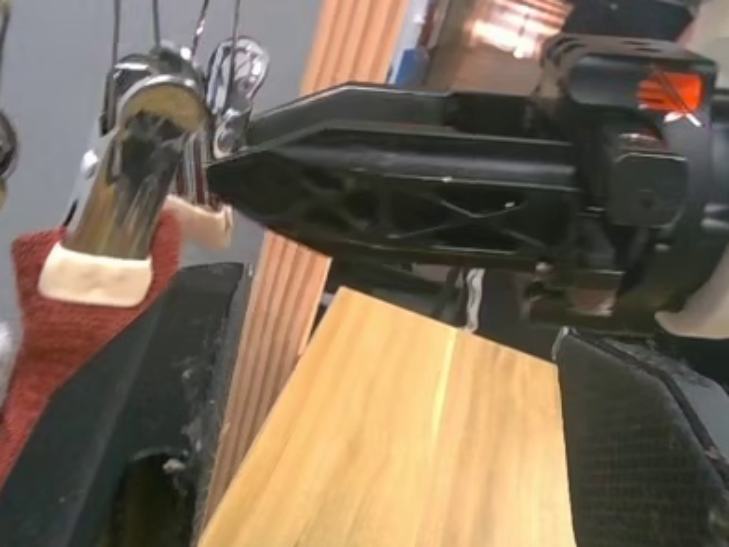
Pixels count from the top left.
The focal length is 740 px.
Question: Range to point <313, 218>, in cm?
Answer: 13.8 cm, roughly.

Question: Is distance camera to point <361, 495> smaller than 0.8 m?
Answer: Yes

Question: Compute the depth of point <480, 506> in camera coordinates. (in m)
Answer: Looks like 0.369 m.

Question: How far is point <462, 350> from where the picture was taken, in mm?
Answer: Estimated at 486 mm.

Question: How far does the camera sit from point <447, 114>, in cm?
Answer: Roughly 15.9 cm.

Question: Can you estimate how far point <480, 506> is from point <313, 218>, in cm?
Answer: Somewhere around 27.3 cm.

